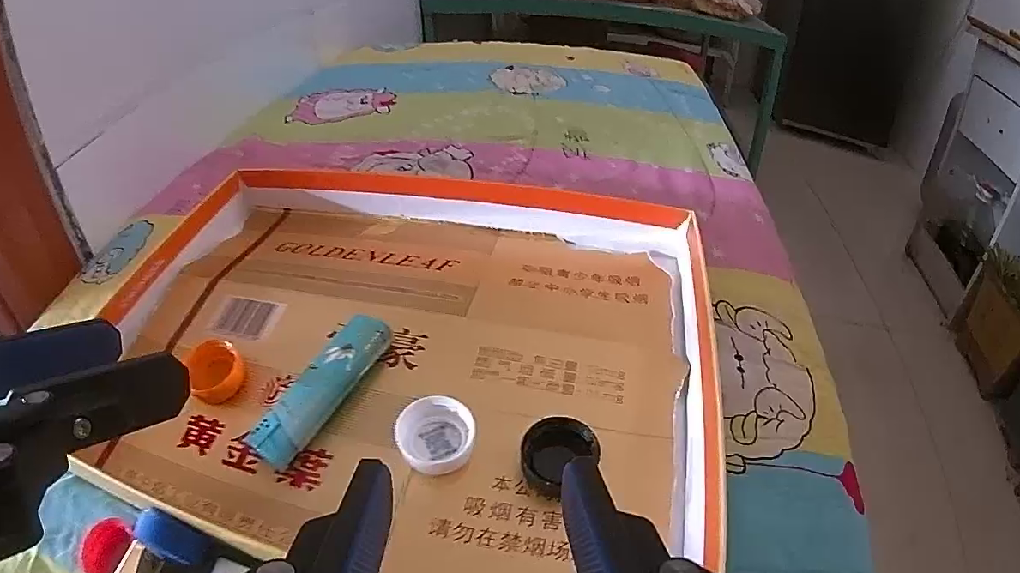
Operator: Would the centre of the photo get closer to the blue cap located at 172,535 if the blue cap located at 172,535 were nudged slightly leftward?
[a] no
[b] yes
Robot: [a]
Operator: Suppose the red cap located at 105,548 is pushed on its right side, camera view. Does it slide toward the white cap located at 435,434?
[a] no
[b] yes
Robot: [a]
Operator: In image pixels, stepping by dx = x of the white cap located at 435,434 minus x of the orange cap located at 216,370 moves you which way, right or left?
[a] left
[b] right
Robot: [b]
Operator: Would the blue cap located at 172,535 need a longer hook than the orange cap located at 216,370 to pull it in to the camera?
[a] yes
[b] no
Robot: [b]
Operator: If the photo were rotated 360 degrees, which side would the shallow cardboard tray located at 707,355 end up on, left or right?
[a] left
[b] right
Robot: [b]
